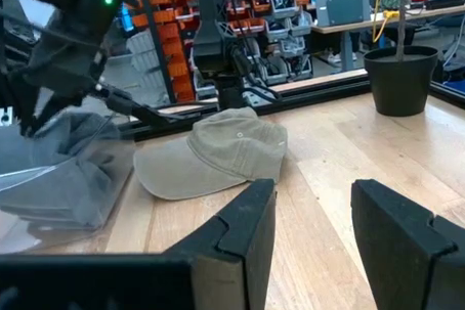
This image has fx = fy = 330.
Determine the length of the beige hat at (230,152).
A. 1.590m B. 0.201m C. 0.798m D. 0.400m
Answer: B. 0.201m
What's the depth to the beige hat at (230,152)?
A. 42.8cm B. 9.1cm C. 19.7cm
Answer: A. 42.8cm
